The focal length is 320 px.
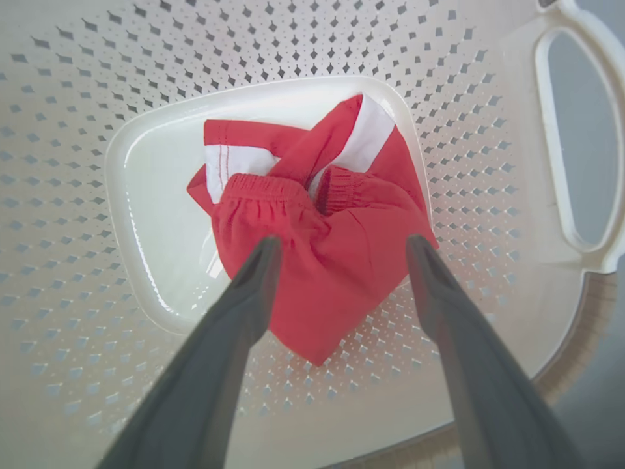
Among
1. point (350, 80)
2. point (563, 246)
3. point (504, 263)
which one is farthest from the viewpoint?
point (350, 80)

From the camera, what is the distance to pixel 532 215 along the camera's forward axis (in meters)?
0.168

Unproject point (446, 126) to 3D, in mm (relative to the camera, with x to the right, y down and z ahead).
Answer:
(100, -81, 226)

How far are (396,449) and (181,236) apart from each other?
226 millimetres

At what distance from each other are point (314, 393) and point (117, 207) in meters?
0.193

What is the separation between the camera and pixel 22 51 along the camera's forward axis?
0.527 ft

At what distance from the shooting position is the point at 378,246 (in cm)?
18.3

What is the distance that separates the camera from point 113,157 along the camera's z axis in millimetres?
247

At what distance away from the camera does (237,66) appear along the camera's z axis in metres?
0.225

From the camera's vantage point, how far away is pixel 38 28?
0.512ft

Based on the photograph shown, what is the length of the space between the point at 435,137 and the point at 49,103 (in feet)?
0.822

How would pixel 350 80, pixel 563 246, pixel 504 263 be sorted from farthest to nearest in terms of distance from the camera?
pixel 350 80
pixel 504 263
pixel 563 246

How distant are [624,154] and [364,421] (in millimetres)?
169

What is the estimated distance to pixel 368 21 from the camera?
186mm

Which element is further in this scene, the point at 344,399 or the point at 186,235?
the point at 186,235

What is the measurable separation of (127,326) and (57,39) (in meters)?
0.175

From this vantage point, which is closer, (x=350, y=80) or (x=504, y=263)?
(x=504, y=263)

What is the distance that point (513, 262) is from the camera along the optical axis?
0.604ft

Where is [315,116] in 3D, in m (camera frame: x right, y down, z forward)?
(0.002, -0.099, 0.266)

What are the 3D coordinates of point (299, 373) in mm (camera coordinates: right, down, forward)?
(-8, 89, 210)

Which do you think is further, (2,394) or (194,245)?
(194,245)

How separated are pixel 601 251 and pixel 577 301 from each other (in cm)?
2.8

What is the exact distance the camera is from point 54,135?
19.8cm
